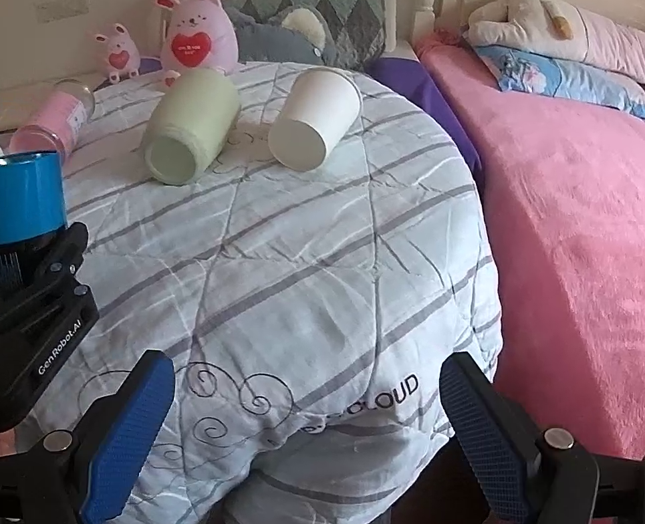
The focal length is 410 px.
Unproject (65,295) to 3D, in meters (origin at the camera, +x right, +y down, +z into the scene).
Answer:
(-0.120, 0.016, 0.165)

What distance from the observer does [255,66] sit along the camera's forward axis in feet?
1.843

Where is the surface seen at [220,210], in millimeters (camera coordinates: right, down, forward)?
(-79, -40, 311)

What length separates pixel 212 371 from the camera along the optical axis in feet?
0.702

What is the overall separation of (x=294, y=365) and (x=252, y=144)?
0.809 ft

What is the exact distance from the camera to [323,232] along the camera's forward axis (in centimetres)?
29.1

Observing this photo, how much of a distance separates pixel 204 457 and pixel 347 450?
9.4 centimetres

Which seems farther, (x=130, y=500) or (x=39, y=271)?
(x=130, y=500)

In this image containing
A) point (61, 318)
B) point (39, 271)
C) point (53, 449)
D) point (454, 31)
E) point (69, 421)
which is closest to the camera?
point (53, 449)

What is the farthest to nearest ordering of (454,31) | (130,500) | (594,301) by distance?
(454,31)
(594,301)
(130,500)

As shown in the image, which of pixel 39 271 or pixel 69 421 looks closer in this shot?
pixel 39 271

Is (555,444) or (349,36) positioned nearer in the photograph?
(555,444)

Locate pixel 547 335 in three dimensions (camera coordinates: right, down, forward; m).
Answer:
(0.296, 0.098, 0.481)

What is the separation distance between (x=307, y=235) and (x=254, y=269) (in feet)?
0.155

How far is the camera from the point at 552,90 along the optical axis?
36.78 inches

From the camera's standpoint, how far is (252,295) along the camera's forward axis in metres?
0.246

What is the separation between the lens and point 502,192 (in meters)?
0.653

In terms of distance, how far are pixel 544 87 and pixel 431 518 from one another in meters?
1.053

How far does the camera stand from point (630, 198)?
1.995ft

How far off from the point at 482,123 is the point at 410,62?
14.39 inches

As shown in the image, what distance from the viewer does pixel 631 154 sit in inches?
29.19

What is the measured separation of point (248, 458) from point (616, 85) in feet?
4.427

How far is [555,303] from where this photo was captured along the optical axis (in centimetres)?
47.8
